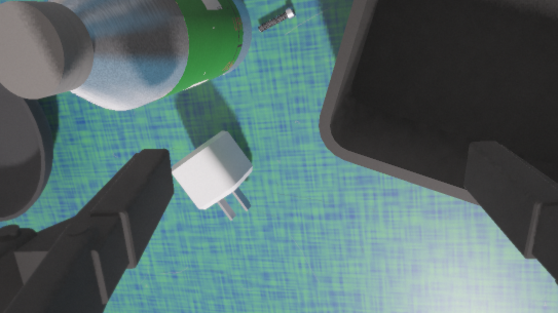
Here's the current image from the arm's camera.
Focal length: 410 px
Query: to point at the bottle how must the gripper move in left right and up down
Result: 7.0 cm left, 4.1 cm up
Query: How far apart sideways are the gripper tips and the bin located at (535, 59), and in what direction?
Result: 11.6 cm right
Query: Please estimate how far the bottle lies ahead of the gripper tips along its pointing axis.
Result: approximately 2.1 cm
